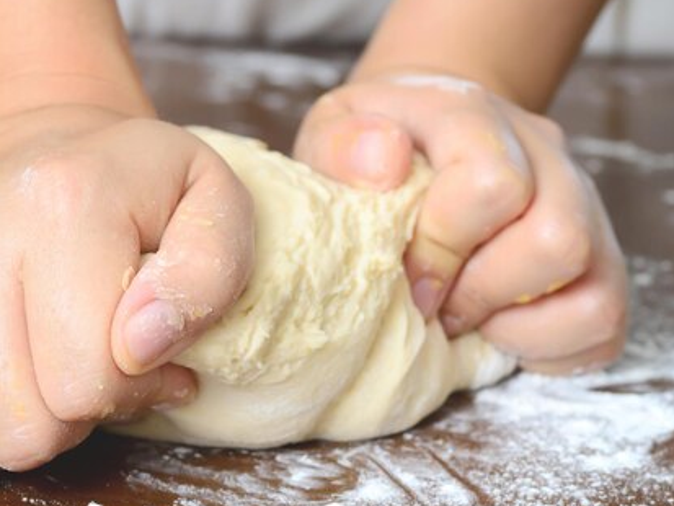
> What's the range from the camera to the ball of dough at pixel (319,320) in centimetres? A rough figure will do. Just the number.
53
